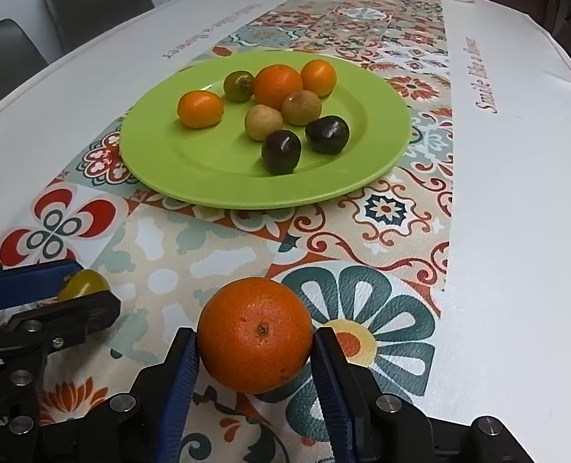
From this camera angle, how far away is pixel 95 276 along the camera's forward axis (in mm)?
145

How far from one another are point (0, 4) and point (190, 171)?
100.6cm

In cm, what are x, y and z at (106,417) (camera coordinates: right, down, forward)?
(-4.1, 4.3, 6.6)

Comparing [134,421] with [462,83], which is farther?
[462,83]

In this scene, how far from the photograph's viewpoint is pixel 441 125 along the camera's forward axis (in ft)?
0.892

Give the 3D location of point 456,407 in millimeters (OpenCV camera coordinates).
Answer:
(79, 78, 131)

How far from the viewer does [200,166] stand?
0.736ft

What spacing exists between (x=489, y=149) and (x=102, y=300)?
0.291 metres

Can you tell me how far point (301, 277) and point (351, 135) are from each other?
0.396 ft

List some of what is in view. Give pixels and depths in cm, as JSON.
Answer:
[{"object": "plate", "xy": [204, 180], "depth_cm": 20.5}, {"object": "yellow-green fruit", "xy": [86, 284], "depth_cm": 13.9}, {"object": "orange", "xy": [256, 334], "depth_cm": 10.6}]

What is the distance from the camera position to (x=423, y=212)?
0.207m

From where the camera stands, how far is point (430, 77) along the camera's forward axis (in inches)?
13.16

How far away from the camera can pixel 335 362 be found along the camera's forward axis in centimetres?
9.7

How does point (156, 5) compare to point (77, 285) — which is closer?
point (77, 285)

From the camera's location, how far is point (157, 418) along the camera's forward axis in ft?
0.232

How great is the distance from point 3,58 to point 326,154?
88.4cm

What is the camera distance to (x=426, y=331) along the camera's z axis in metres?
0.156

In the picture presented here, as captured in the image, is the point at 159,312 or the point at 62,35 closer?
the point at 159,312
